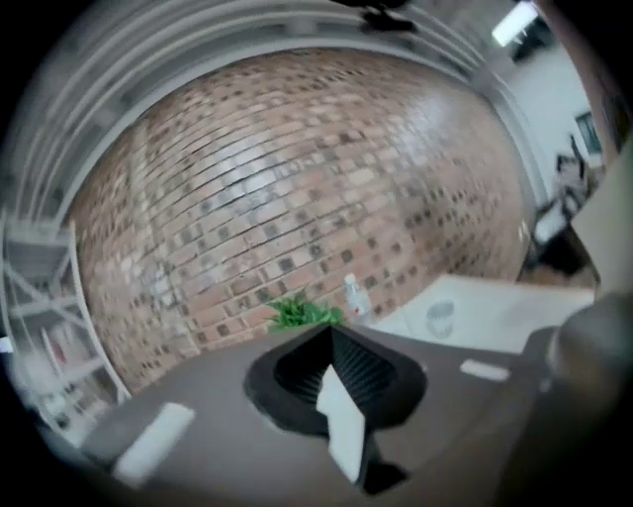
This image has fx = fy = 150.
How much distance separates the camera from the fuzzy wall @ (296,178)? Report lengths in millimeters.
514 mm
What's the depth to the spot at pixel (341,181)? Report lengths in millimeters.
534 mm
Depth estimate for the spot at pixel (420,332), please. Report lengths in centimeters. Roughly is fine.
37 cm
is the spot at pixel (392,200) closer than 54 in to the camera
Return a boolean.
True
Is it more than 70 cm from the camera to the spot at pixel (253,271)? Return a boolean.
False
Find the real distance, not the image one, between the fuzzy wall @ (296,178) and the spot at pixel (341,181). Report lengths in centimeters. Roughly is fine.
17 cm
